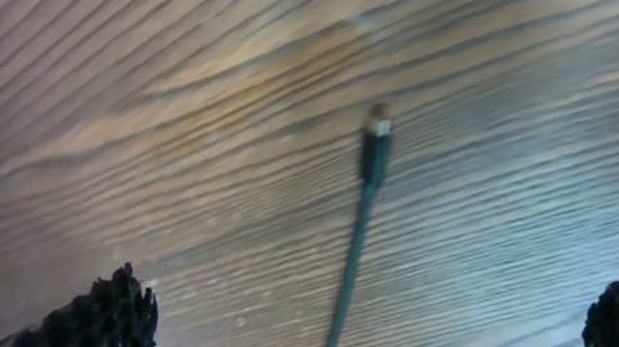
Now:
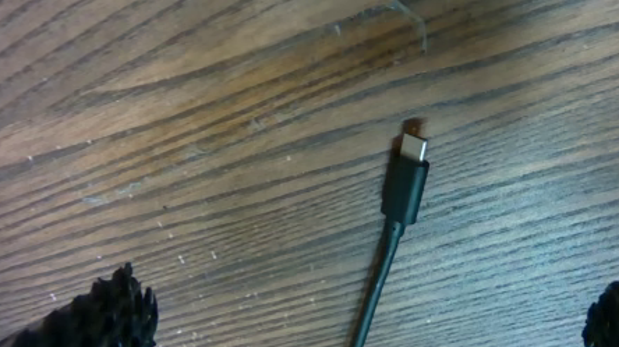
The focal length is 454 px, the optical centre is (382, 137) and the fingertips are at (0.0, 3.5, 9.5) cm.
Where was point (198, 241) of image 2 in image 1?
[223, 207]
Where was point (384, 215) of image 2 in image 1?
[362, 180]
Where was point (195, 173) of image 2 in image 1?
[218, 153]
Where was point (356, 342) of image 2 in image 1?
[345, 287]
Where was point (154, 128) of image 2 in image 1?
[187, 119]
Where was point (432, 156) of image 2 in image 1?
[396, 132]
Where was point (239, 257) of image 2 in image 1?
[254, 218]
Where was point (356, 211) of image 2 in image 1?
[340, 177]
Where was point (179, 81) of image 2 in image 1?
[203, 83]
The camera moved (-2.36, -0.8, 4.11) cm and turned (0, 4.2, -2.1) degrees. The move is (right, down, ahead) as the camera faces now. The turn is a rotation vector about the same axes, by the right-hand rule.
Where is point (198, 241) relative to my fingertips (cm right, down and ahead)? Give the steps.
Match in image 1: (223, 207)
Lens distortion: small
Corrected for the turn = (223, 207) rotated by (0, -4.2, 2.1) degrees = (182, 202)
Shift in y = 202 - 241 = -39 px
Pixels from centre = 202 - 137 = 65 px
Depth = (focal length × move down - pixels from centre × move ahead) / shift = (454 × (-0.8) - 65 × 4.11) / (-39) = (-363.2 - 267.15) / (-39) = -630.35 / (-39) = 16.2 cm
Right of the camera = (x - centre x) × depth / focal length = (198 - 382) × 16.2 / 454 = -6.6 cm
Down from the camera = (y - centre y) × depth / focal length = (241 - 137) × 16.2 / 454 = 3.7 cm
Offset = (right, down, depth) - fingertips = (-6.6, 3.7, 16.2) - (0.0, 3.5, 9.5) = (-6.6, 0.2, 6.7) cm
If I closed now, would that point be between the fingertips? no
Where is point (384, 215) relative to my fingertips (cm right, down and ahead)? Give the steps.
Match in image 1: (362, 180)
Lens distortion: small
Corrected for the turn = (362, 180) rotated by (0, -4.2, 2.1) degrees = (327, 179)
Shift in x = 327 - 384 = -57 px
Pixels from centre = 327 - 382 = -55 px
Depth = (focal length × move right - pixels from centre × move ahead) / shift = (454 × (-2.36) - (-55) × 4.11) / (-57) = (-1071.44 - (-226.05)) / (-57) = -845.39 / (-57) = 14.8 cm
Right of the camera = (x - centre x) × depth / focal length = (384 - 382) × 14.8 / 454 = 0.1 cm
Down from the camera = (y - centre y) × depth / focal length = (215 - 137) × 14.8 / 454 = 2.5 cm
Offset = (right, down, depth) - fingertips = (0.1, 2.5, 14.8) - (0.0, 3.5, 9.5) = (0.1, -1.0, 5.3) cm
If I closed now, would that point be between the fingertips? no
